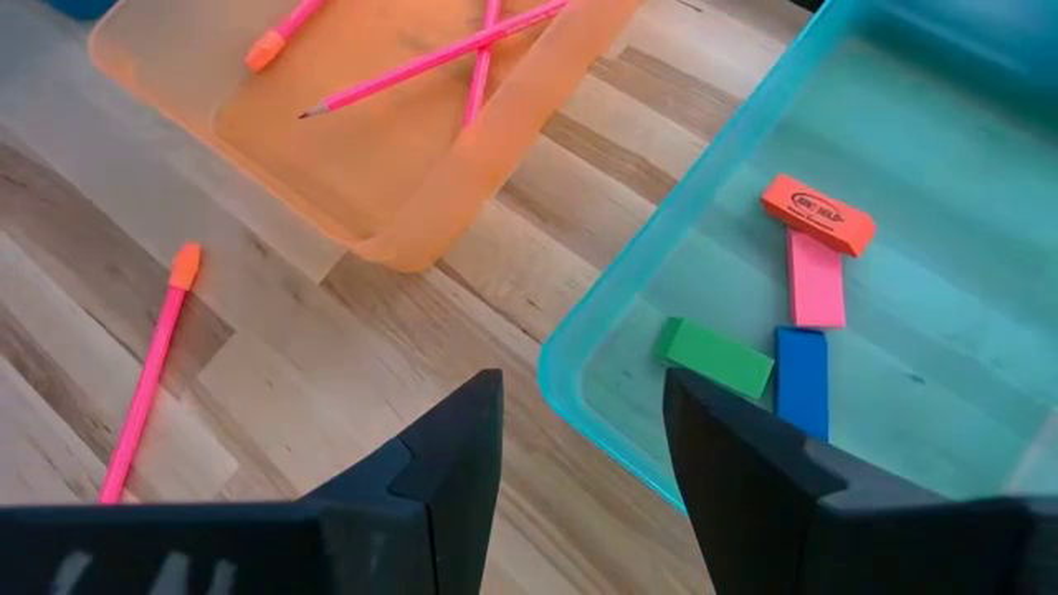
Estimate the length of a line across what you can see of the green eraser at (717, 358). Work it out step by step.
Real span ≈ 5.0 cm
Opposite edges: (662, 333), (767, 381)
Span in pixels = √((767 - 662)² + (381 - 333)²) = 115 px
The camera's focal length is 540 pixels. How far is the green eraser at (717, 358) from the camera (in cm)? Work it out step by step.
Depth = focal length · real span / span in pixels = 540 · 5.0 / 115 = 23.5 cm
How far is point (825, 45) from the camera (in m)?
0.269
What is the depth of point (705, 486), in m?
0.085
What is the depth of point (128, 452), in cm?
25.8
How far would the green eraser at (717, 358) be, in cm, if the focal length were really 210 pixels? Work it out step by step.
Depth = focal length · real span / span in pixels = 210 · 5.0 / 115 = 9.1 cm
